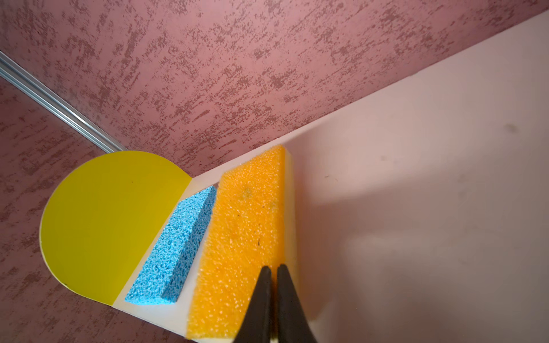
[request] If something struck the blue sponge at pixel (157, 286) on its right as seen in the photo, would the blue sponge at pixel (157, 286) move toward the middle or the edge of the frame?
[reply] the edge
[request] To get closer to the blue sponge at pixel (157, 286), which way should the gripper slide sideways in the camera's view, right or left?
[reply] left
[request] Suppose a cable pulls the blue sponge at pixel (157, 286) and the yellow sponge at pixel (250, 241) toward the lens at the same speed. Does the yellow sponge at pixel (250, 241) arrive first?
[reply] yes
